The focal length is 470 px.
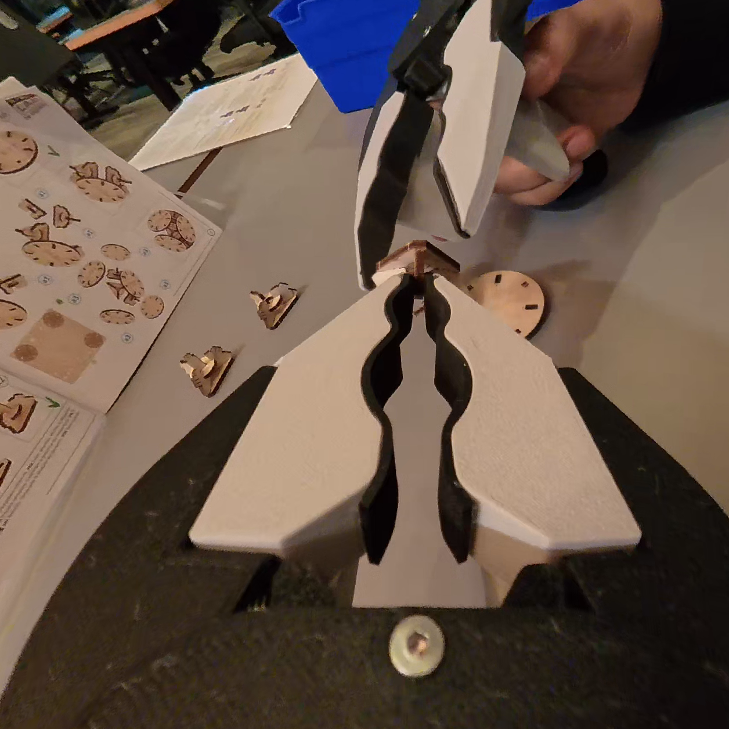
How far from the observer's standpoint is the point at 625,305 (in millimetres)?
203

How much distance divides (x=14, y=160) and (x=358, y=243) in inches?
11.62

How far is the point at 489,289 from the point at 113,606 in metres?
0.21

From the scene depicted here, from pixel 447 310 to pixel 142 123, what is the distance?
13.323 feet

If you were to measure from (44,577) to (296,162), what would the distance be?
35.9 cm

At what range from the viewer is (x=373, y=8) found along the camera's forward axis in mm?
349

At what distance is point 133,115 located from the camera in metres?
3.69

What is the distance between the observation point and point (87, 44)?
2.13 meters

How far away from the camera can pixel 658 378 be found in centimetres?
17.9

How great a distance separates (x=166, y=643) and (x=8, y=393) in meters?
0.31

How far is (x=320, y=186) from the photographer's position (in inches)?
15.59

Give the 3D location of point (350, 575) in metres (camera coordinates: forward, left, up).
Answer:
(0.189, 0.003, -0.079)

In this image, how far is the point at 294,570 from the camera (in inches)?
2.54

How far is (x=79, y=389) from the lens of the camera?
1.103 ft

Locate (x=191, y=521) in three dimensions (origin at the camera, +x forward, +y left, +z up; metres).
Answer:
(0.073, 0.024, -0.022)

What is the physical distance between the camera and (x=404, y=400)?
23.4cm

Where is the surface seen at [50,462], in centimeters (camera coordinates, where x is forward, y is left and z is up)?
(31.1, 18.1, -5.5)
